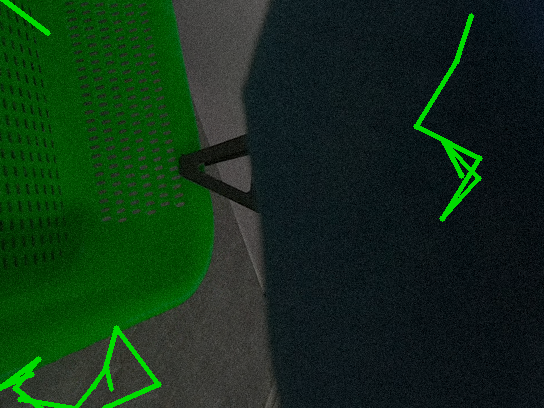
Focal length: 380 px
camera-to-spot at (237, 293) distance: 21.9 inches
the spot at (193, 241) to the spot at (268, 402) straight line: 12.9 inches
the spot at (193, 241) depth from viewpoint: 13.5 inches
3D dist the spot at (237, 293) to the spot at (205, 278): 2.9 inches
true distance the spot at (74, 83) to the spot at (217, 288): 10.6 inches
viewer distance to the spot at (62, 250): 13.3 inches
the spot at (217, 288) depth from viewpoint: 20.4 inches
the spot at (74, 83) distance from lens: 14.2 inches
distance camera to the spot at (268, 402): 22.4 inches
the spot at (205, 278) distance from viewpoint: 19.5 inches
